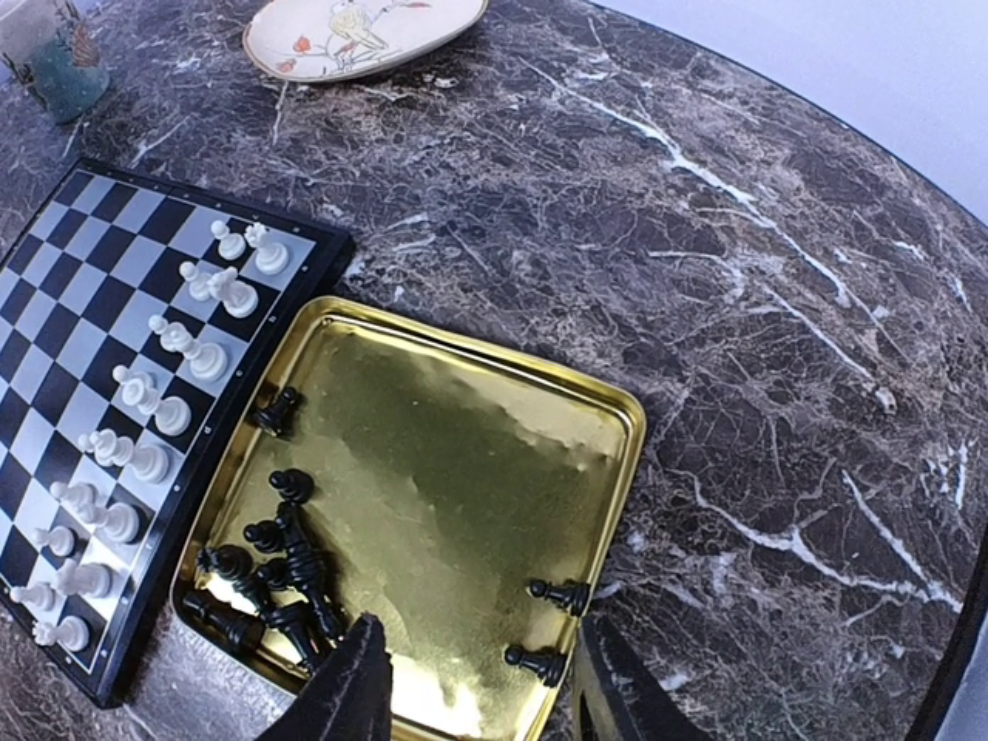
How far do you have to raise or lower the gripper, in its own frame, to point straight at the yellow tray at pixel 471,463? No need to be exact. The gripper should go 0.05 m down.
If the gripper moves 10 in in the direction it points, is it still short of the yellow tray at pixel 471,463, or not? Nope.
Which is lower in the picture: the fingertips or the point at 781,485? In the picture, the fingertips appear lower than the point at 781,485.
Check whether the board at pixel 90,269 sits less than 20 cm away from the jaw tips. Nope.
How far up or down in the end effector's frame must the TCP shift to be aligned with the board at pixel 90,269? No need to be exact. The gripper should go 0.03 m up.
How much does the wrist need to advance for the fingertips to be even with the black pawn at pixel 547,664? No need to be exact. Around 0.06 m forward.
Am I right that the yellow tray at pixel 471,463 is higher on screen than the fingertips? Yep.
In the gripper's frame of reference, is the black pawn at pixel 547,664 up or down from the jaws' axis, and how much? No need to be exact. It's 0.10 m down in the gripper's frame.
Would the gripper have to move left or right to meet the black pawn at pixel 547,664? Should be right.
